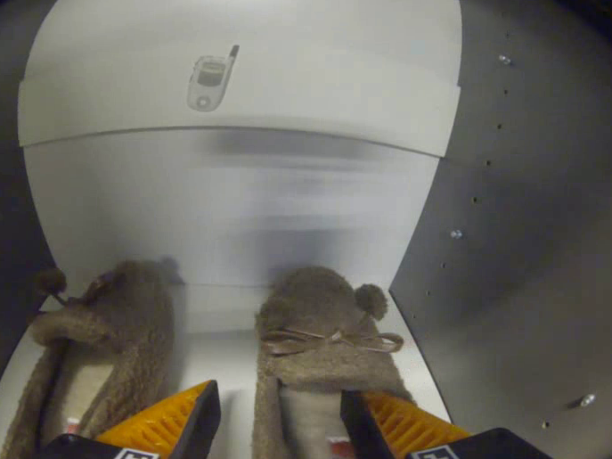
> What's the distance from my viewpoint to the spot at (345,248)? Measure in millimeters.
248
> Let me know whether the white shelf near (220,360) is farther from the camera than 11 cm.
Yes.
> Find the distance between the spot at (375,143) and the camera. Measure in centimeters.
20.3
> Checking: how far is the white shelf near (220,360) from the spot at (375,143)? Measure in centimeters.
21.1
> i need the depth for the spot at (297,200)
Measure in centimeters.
21.9
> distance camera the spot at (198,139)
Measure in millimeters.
185
